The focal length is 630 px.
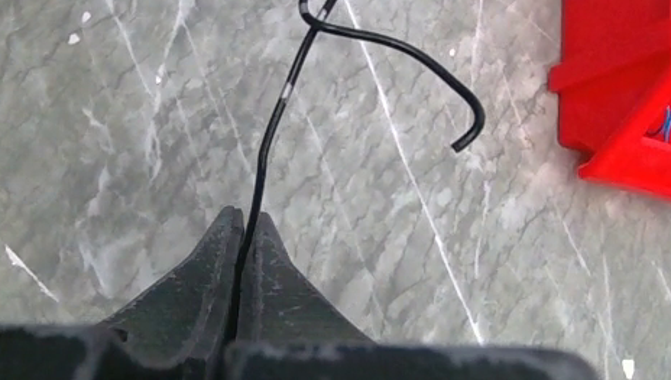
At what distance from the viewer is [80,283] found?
0.219m

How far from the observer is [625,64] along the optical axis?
11.58 inches

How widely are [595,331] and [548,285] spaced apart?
0.116ft

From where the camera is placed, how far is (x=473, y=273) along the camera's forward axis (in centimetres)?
29.9

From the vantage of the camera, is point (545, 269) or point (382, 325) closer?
point (382, 325)

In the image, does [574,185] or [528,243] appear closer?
[528,243]

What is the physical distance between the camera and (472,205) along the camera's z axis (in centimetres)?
30.5

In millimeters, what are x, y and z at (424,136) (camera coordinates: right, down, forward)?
(41, -26, 298)

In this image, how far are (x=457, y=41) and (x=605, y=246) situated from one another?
13.2cm

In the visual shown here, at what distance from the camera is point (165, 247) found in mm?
235

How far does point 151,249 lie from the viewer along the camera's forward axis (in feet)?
0.762

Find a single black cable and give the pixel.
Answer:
[276,120]

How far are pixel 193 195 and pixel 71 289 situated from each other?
0.057 m

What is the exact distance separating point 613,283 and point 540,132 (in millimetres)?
87

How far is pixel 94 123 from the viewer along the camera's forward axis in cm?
22.8

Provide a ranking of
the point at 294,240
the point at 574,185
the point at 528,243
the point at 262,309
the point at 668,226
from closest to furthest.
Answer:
the point at 262,309 → the point at 294,240 → the point at 528,243 → the point at 574,185 → the point at 668,226

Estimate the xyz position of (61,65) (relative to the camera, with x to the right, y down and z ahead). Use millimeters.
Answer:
(-104, -47, 226)

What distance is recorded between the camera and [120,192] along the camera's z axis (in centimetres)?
23.0
